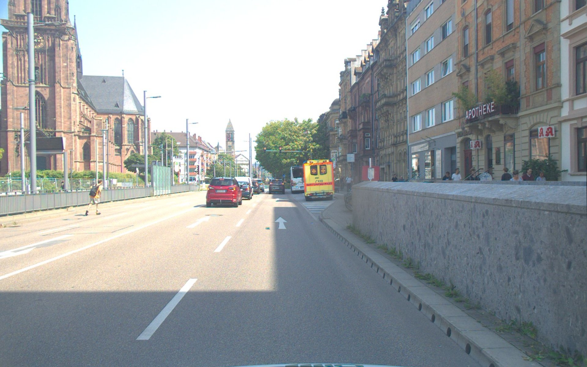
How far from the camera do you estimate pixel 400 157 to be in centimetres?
5372

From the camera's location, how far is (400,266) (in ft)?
27.3

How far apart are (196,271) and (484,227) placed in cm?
492

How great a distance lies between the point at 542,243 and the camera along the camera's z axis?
434cm

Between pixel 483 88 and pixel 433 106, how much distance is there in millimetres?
14375

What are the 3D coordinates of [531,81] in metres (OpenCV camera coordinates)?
(12.12, -4.89, 25.63)

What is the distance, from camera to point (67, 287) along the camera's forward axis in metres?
7.12

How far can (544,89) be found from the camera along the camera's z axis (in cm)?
2425

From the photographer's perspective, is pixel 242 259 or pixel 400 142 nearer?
pixel 242 259

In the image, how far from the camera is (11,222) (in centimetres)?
1935

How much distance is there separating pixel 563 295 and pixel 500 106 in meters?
25.3

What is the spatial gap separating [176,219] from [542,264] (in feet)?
52.6

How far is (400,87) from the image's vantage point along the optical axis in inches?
2095

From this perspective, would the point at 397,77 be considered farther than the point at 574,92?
Yes

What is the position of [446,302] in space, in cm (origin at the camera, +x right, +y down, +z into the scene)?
(176, 137, 585)

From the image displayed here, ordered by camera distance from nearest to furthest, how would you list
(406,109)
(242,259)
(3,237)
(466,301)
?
(466,301), (242,259), (3,237), (406,109)

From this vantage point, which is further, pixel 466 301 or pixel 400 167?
pixel 400 167

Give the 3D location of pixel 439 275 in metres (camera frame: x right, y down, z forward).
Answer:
(2.03, 1.30, 7.09)

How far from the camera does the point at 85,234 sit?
14.4m

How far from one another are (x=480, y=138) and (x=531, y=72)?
7.17 meters

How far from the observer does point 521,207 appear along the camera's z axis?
4724 mm

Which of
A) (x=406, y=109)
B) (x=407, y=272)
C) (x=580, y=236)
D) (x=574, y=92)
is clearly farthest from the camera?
(x=406, y=109)

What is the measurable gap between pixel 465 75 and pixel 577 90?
1237cm
